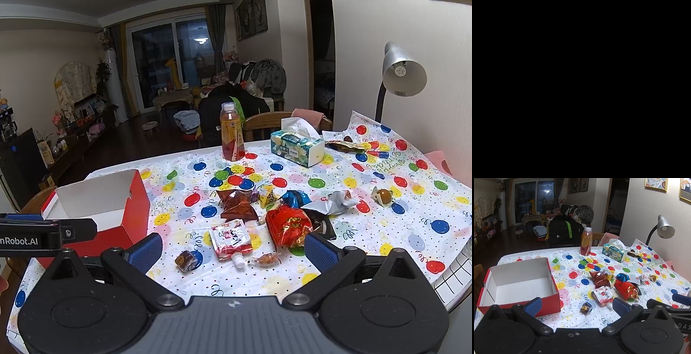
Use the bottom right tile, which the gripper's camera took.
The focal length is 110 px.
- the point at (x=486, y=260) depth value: 169.8 cm
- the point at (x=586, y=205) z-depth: 232.0 cm
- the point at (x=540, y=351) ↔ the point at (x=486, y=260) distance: 266.7 cm
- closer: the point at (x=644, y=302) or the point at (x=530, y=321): the point at (x=530, y=321)
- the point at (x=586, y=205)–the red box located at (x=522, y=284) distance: 247.3 cm
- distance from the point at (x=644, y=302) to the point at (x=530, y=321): 49.4 cm
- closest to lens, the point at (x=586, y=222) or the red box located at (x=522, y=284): the red box located at (x=522, y=284)
